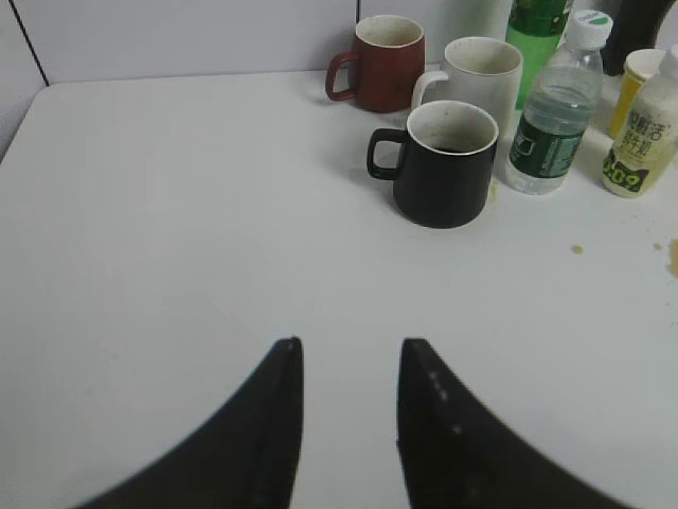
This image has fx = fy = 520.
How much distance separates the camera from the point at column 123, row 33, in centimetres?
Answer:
~62.4 centimetres.
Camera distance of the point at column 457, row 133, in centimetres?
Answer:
~50.4 centimetres.
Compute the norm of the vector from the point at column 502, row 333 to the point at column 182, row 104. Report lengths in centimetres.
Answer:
~45.0 centimetres.
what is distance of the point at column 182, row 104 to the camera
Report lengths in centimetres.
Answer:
~62.9 centimetres.
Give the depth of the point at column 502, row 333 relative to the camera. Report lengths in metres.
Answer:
~0.414 metres.
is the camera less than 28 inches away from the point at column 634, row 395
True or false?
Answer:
True.
